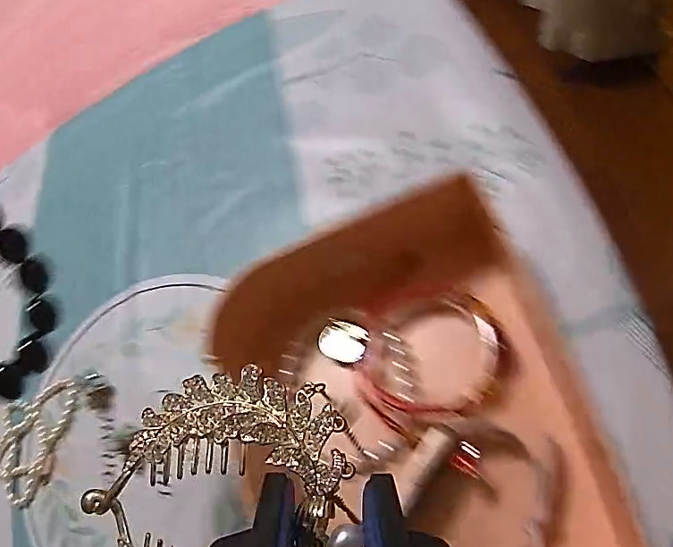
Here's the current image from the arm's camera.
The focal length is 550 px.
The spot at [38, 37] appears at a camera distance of 1033 mm.
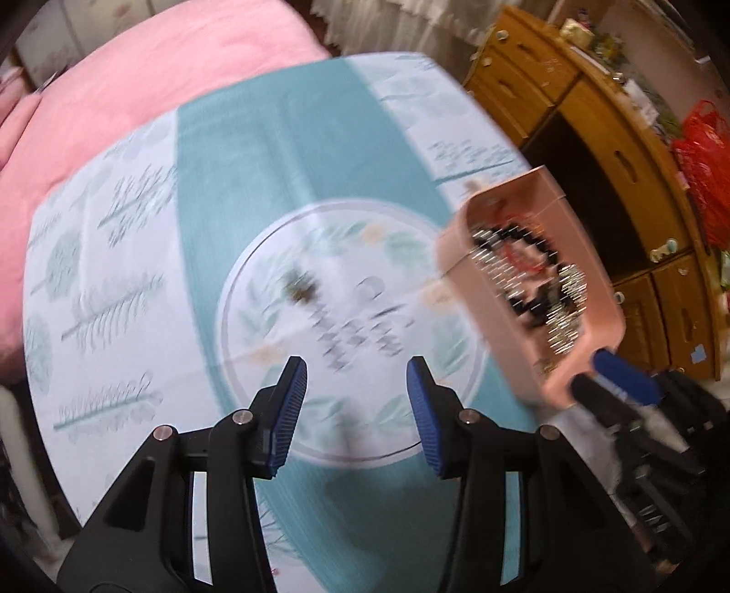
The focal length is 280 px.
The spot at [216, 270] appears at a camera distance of 196 mm.
